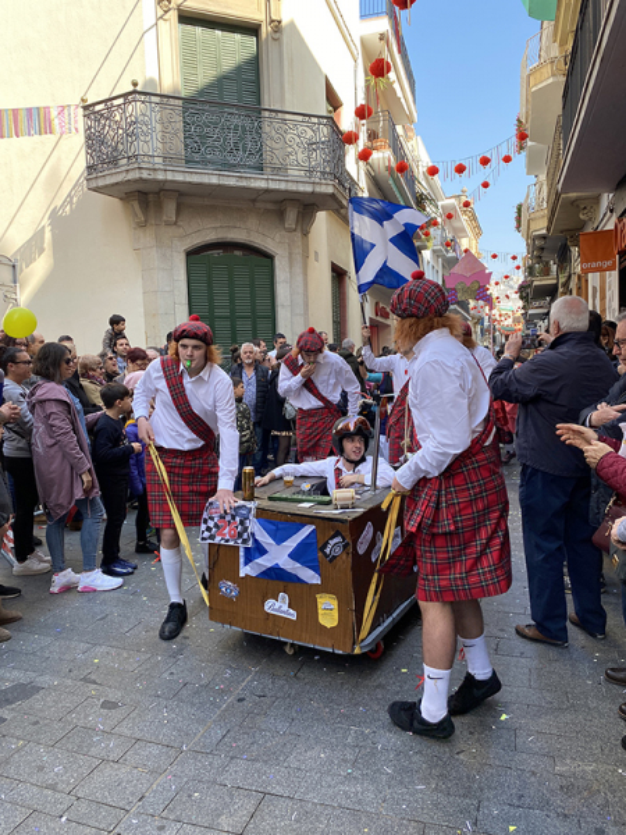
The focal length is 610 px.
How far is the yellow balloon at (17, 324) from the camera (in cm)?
564.8
